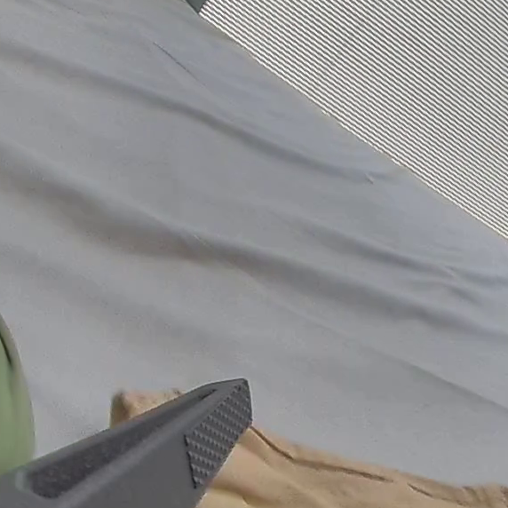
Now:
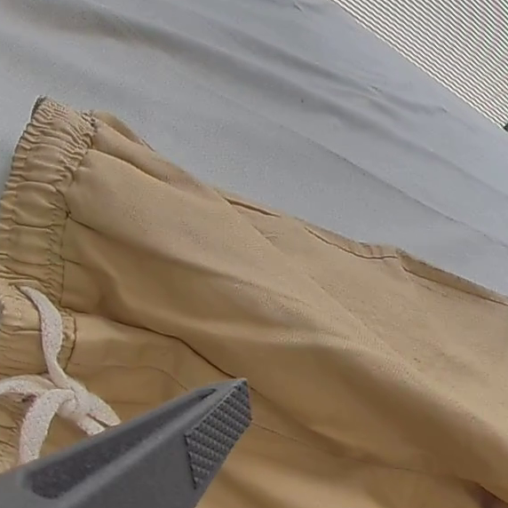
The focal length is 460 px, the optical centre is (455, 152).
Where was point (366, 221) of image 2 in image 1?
[464, 452]
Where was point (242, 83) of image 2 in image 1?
[326, 297]
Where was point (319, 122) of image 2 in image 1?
[405, 331]
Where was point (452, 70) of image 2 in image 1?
out of view
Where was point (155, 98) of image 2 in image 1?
[239, 337]
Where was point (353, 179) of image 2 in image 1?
[446, 400]
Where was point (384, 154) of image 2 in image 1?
[472, 355]
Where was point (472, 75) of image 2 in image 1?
out of view
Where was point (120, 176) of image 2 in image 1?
out of view
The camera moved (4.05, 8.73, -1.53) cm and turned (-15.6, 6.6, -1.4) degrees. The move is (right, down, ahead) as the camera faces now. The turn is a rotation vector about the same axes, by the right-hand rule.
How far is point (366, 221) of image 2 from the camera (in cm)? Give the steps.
Match in image 1: (464, 452)
Lens distortion: too large to triangulate
Depth by eye ≈ 41.2 cm
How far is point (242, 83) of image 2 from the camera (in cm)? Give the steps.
Match in image 1: (326, 297)
Lens distortion: too large to triangulate
Depth by eye ≈ 42.7 cm
